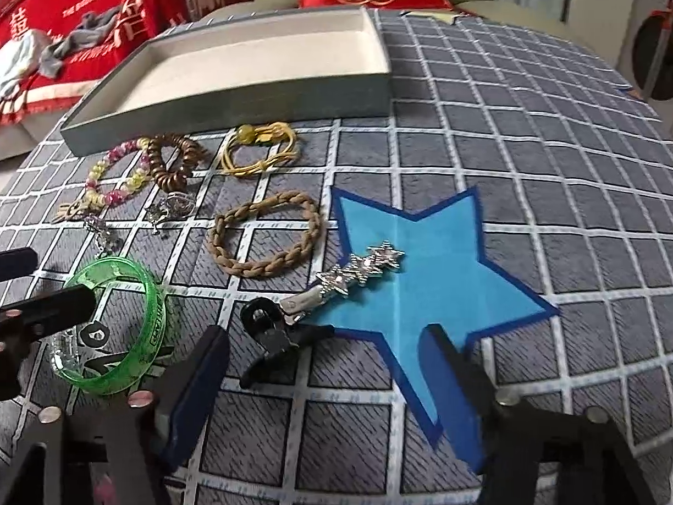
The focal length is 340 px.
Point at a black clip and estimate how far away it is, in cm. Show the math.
Position in the image: (263, 317)
Edge pixels: (251, 300), (286, 357)
Span in the image = sqrt((286 - 251)^2 + (357 - 300)^2) = 67 px
Real span ≈ 2.6 cm
Distance from the camera = focal length * real span / span in the image = 340 * 2.6 / 67 = 13.2 cm
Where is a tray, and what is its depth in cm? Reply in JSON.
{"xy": [318, 64], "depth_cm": 29.2}
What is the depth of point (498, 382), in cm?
11.9
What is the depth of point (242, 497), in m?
0.10
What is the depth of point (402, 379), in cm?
12.6
